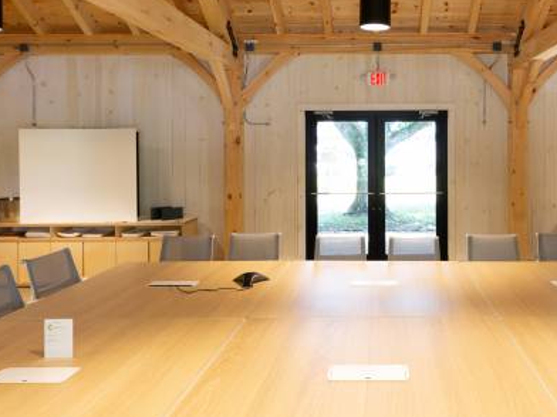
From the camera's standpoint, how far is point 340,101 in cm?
751

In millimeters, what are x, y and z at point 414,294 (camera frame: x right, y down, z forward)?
(823, 515, 3554)

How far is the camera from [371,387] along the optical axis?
2176 millimetres

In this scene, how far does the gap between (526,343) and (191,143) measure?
19.4ft

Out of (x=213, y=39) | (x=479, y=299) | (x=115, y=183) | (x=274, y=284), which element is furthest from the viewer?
(x=115, y=183)

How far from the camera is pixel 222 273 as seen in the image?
438 centimetres

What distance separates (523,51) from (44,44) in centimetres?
577

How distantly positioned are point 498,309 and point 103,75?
6348mm

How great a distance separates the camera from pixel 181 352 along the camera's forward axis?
270 cm

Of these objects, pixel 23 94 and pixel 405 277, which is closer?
pixel 405 277

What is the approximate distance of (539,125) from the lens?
23.5 ft

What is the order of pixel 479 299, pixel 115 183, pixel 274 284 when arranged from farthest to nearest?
pixel 115 183, pixel 274 284, pixel 479 299

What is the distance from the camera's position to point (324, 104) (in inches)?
297

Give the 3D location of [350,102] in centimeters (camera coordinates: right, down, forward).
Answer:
(93, -136, 750)

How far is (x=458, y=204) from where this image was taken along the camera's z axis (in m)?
7.39

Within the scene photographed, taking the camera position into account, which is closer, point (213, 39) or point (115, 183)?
point (213, 39)

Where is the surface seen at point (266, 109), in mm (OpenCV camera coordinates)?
(-129, -1272, 7662)

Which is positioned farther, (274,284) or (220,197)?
(220,197)

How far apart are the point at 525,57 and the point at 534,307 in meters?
4.09

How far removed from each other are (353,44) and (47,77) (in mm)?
3947

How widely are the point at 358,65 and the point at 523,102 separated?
212cm

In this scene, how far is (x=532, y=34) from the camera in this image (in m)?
6.06

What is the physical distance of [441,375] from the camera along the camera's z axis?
2254 mm
